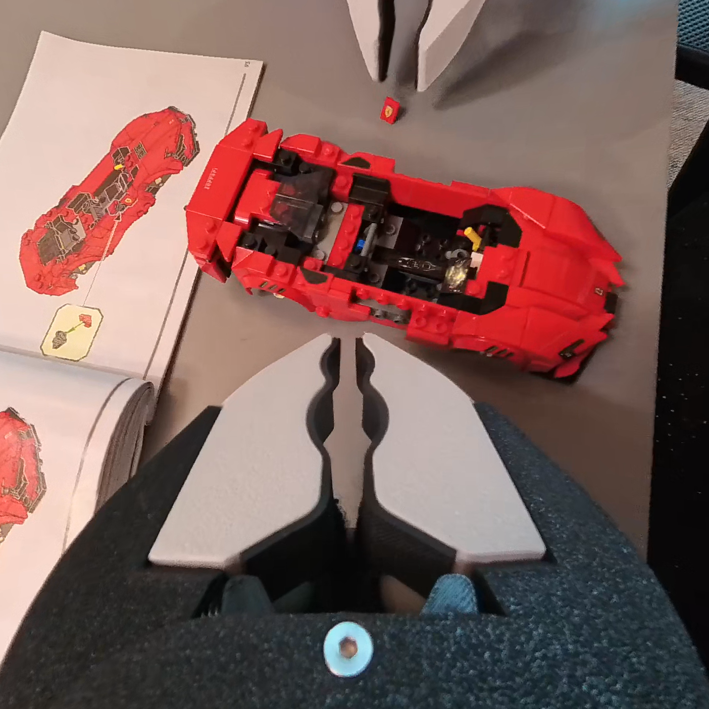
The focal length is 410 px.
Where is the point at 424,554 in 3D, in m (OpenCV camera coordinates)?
(0.011, 0.033, 0.066)

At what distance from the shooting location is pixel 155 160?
20.6cm

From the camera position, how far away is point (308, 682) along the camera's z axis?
46 mm

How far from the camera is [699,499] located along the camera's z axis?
15.1cm

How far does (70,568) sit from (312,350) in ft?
0.236

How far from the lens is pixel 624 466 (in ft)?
0.507

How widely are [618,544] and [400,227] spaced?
14.5cm

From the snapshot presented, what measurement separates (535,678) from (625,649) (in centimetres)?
1.5

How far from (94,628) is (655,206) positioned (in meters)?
0.238

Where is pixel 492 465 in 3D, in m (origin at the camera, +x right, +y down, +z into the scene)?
(0.027, 0.022, 0.079)

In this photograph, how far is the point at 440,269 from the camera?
6.82 inches

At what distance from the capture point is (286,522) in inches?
2.67

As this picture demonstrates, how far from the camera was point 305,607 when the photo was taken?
0.145 m

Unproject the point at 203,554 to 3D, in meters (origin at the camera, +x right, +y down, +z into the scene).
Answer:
(-0.024, 0.032, 0.063)

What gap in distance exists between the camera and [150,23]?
23.2 centimetres

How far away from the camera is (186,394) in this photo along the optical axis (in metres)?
0.171

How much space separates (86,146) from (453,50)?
0.602 ft

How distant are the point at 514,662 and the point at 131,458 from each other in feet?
0.505
